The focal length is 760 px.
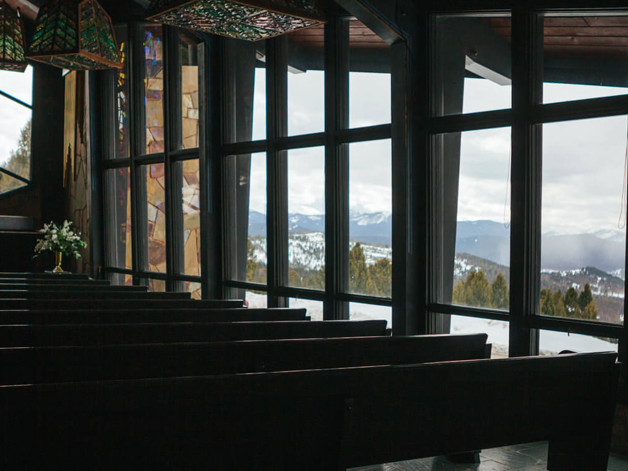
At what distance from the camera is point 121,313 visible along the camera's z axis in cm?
388

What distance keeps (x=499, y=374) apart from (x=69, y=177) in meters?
9.00

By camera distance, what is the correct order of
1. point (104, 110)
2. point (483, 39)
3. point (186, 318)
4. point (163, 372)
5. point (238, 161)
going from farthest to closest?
point (104, 110) > point (238, 161) > point (483, 39) > point (186, 318) > point (163, 372)

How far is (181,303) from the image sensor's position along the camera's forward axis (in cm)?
446

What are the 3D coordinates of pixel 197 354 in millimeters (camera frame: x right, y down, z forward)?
(-455, 461, 2959)

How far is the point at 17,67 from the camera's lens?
22.9 feet

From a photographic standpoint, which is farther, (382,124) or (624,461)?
(382,124)

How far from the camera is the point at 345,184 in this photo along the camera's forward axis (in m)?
6.17

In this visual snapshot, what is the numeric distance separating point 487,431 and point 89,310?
2.01m

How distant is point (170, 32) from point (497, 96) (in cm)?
450

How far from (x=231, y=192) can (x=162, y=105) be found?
5.62ft

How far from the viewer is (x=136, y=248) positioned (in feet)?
28.9

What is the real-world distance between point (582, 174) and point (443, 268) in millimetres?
1231

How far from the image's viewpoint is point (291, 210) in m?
6.67

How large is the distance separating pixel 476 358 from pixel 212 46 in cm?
487

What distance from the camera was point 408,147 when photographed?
17.8 feet

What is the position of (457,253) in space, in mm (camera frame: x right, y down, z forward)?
(1004, 124, 5439)

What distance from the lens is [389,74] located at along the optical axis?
5.77 meters

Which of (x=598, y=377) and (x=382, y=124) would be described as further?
(x=382, y=124)

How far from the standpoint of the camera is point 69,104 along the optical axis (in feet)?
35.2

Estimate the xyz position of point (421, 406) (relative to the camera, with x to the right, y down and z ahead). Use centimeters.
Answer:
(39, 63, 288)

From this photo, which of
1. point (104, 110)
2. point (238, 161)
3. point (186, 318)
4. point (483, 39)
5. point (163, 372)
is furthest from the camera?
point (104, 110)

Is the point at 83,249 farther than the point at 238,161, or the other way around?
the point at 83,249
